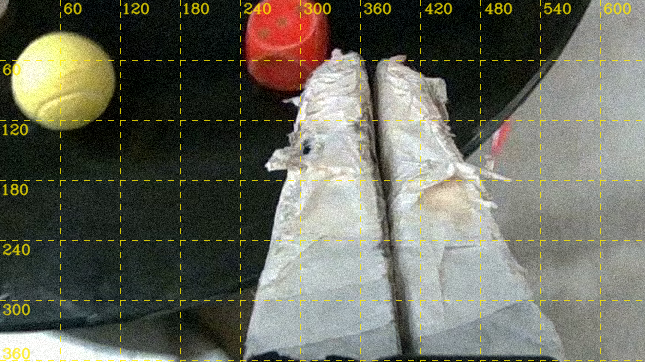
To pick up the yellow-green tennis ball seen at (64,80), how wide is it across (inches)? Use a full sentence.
To grasp the yellow-green tennis ball seen at (64,80), the gripper must open about 2.5 in.

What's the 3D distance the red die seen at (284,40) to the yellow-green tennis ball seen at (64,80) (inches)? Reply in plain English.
Straight-line distance, the red die seen at (284,40) to the yellow-green tennis ball seen at (64,80): 5.7 in.

